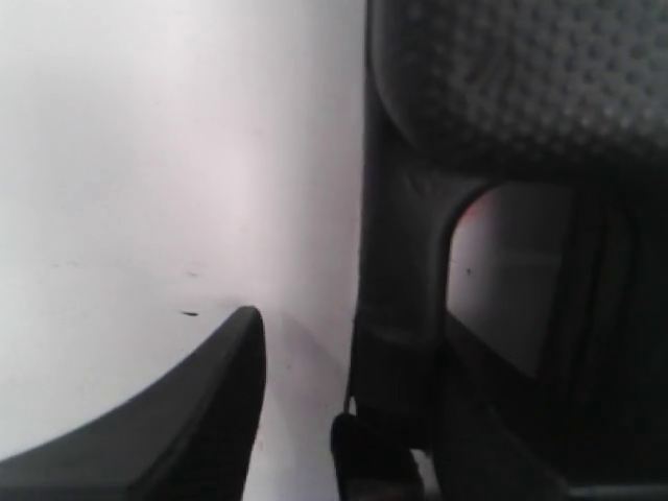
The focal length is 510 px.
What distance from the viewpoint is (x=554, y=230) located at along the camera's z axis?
4.46 inches

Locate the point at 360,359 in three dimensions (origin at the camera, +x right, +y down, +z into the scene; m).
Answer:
(0.005, 0.023, 0.090)

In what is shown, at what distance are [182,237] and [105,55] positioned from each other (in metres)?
0.04

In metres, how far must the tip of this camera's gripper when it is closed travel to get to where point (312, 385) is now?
0.02

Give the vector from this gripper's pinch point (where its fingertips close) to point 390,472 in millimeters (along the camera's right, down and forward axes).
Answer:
(9, 12, -23)

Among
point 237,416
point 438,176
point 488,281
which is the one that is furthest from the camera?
point 488,281

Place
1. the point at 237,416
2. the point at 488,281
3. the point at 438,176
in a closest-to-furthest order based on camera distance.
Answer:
the point at 438,176 < the point at 237,416 < the point at 488,281

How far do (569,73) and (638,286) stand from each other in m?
0.04

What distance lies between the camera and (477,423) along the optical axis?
0.251 feet

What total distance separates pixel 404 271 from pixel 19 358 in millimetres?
114

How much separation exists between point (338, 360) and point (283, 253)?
32mm

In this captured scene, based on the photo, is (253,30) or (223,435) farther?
(253,30)

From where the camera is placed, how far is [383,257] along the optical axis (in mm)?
78

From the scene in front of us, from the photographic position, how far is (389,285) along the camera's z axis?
0.08 meters

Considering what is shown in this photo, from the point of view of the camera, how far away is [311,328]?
127 millimetres

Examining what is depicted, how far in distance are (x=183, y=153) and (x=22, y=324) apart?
2.53 inches

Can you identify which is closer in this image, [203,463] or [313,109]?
[203,463]

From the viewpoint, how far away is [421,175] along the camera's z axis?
7.0 cm

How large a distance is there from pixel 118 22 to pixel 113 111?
0.02 m

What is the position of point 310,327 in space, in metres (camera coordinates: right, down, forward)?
(-0.006, 0.024, 0.127)

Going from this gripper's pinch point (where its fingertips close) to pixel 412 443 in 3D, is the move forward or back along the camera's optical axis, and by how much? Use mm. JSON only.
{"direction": "back", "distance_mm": 23}

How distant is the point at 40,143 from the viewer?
0.12 m

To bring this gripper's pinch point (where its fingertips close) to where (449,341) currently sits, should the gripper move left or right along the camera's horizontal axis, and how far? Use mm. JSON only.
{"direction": "right", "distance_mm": 20}

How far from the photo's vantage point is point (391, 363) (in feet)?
0.29

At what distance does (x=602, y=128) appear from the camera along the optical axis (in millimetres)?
50

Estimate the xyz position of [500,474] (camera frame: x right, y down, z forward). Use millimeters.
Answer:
(21, 31, 66)

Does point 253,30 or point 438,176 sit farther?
point 253,30
